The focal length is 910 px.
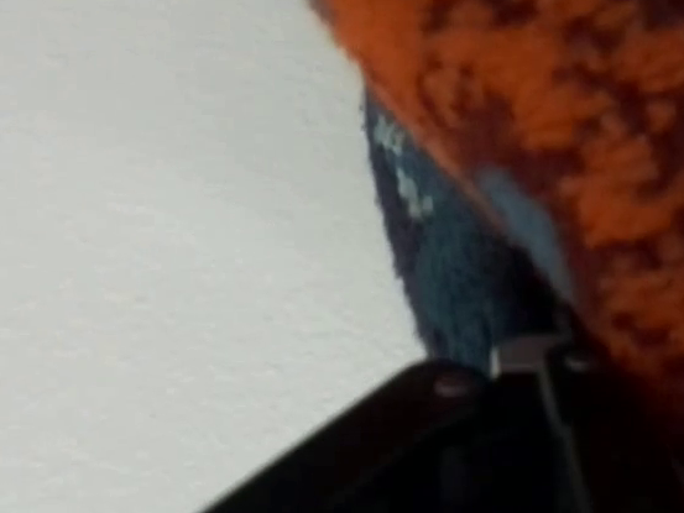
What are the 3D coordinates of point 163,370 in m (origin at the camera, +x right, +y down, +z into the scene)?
(-0.092, 0.060, 0.499)

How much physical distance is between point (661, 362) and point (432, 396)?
31 mm

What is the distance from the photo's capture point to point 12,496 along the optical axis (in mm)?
497

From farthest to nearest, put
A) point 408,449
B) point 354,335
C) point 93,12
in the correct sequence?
1. point 93,12
2. point 354,335
3. point 408,449

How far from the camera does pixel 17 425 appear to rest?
510mm

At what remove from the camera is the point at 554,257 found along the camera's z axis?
112mm

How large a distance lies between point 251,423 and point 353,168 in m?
0.148

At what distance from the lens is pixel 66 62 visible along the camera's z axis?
0.584 m

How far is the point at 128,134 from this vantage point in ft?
1.817

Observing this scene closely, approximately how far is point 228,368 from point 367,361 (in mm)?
75

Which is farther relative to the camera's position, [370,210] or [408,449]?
[370,210]

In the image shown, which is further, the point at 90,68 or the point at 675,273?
the point at 90,68

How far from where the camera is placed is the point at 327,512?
97mm

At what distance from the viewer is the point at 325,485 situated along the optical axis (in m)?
0.102

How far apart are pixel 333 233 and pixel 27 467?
19.8 centimetres

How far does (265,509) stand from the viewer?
9.8 cm

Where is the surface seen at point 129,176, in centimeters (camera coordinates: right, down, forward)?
(-12.1, -4.7, 54.5)

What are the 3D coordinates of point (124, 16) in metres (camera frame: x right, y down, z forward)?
(-0.134, -0.150, 0.584)

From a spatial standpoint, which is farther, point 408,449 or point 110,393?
point 110,393

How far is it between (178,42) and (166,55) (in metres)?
0.011

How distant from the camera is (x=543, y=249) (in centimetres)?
11.3

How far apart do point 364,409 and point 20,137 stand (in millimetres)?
506

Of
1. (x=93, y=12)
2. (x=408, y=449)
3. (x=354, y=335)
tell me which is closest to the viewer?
(x=408, y=449)
